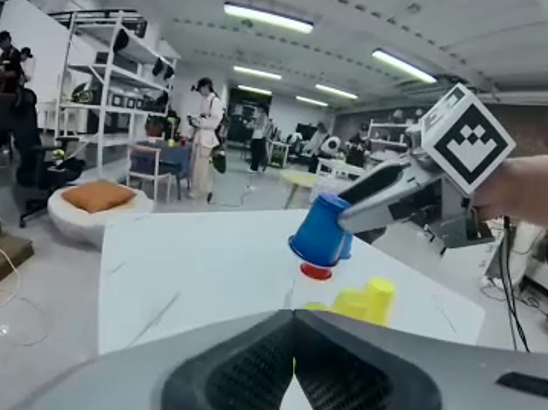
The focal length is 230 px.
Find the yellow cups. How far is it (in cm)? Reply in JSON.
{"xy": [359, 301], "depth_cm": 30.2}
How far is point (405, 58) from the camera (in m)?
3.488
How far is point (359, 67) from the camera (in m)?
4.573
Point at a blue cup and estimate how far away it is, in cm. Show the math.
Position in the image: (321, 232)
Edges: (309, 263), (347, 202)
Apparent size = √((347 - 309)² + (263 - 202)²) = 72 px
True size ≈ 9.1 cm
Depth = focal length · true size / apparent size = 230 · 9.1 / 72 = 29.1 cm
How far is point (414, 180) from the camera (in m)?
0.212
